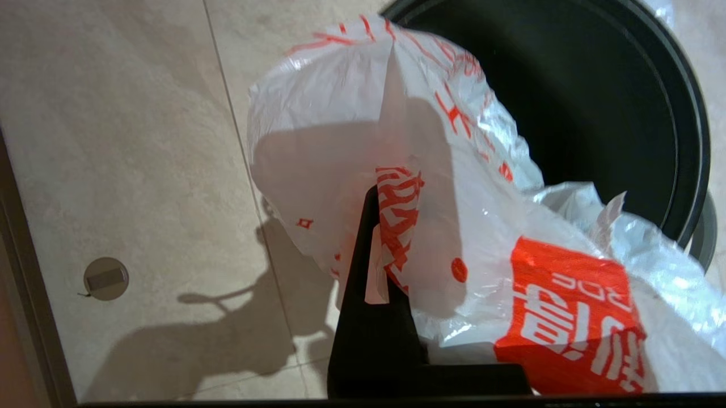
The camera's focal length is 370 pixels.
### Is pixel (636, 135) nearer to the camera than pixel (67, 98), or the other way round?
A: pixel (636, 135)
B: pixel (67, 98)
A

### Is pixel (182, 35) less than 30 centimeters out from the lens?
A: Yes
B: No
B

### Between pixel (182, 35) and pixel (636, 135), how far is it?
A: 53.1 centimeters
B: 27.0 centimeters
A

